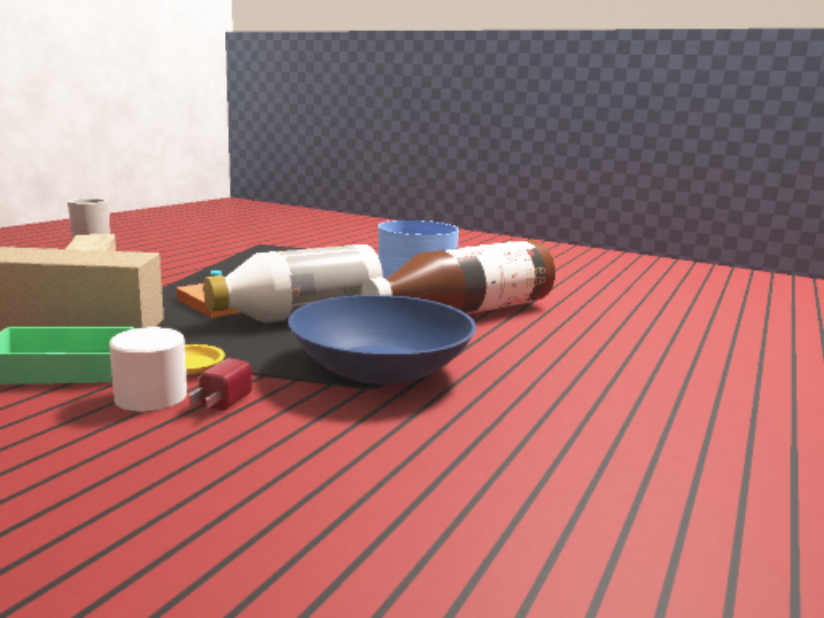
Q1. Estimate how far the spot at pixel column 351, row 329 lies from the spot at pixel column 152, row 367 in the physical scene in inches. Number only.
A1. 7

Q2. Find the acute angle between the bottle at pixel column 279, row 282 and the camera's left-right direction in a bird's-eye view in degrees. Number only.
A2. 34

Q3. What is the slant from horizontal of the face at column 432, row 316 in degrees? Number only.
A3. 58

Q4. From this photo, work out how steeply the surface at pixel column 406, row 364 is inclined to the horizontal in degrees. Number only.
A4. 57

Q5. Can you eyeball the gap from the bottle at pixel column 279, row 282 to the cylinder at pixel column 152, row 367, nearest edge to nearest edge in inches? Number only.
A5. 4

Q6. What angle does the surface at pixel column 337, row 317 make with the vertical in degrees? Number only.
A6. 36

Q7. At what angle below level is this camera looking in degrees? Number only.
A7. 17

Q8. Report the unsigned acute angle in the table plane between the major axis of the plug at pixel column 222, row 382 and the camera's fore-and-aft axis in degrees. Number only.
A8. 17

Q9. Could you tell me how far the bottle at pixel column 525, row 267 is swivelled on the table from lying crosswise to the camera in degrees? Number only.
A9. 37

